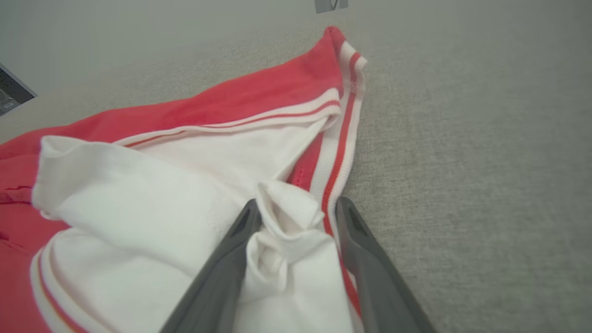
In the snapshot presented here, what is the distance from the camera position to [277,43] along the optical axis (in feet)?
0.60

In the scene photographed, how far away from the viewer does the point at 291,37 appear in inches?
7.19

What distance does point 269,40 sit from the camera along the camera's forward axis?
0.624ft

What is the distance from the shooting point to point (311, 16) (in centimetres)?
19.6

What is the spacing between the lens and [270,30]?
201 millimetres

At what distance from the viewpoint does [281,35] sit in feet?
0.62
